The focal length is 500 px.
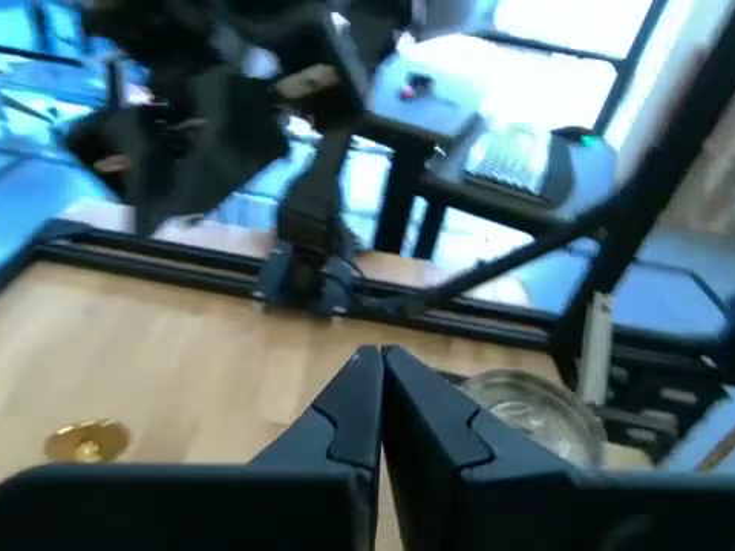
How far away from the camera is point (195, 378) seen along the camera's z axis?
0.53 metres

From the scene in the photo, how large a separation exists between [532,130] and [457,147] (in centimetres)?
27.8

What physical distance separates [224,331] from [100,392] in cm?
15.9

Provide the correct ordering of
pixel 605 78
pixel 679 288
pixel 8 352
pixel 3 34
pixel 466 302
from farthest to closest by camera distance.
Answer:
pixel 605 78
pixel 679 288
pixel 3 34
pixel 466 302
pixel 8 352

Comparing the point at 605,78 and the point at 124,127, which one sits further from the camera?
the point at 605,78

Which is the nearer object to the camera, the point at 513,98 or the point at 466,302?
the point at 466,302

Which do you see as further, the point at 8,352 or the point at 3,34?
the point at 3,34

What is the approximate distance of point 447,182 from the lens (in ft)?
3.14

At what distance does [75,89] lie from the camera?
3.08 m

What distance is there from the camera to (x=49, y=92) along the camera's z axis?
9.984ft

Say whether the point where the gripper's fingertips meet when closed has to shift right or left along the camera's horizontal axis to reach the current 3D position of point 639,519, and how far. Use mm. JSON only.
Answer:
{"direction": "right", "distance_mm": 18}

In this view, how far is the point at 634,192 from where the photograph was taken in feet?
1.83

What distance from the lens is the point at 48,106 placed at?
299.3 centimetres

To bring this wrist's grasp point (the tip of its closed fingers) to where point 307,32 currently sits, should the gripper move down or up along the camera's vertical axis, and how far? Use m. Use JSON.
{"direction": "up", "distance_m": 0.135}

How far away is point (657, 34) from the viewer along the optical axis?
2895 mm

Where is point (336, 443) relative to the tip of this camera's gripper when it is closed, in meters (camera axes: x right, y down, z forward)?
(-0.006, 0.001, -0.047)

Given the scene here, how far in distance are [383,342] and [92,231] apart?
445mm

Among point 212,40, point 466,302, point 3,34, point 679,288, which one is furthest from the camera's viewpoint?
point 679,288

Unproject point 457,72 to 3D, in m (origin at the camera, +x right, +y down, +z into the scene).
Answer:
(0.227, -0.521, 1.293)

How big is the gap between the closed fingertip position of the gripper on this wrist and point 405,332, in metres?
0.57

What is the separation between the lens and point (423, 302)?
0.67m

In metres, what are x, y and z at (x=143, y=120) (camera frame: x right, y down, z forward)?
(-0.125, -0.087, 0.268)

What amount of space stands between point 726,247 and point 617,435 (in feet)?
10.60

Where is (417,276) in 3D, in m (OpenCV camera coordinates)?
(0.075, 0.001, 0.781)

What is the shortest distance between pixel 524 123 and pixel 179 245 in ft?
3.12

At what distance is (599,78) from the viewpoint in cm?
310.9
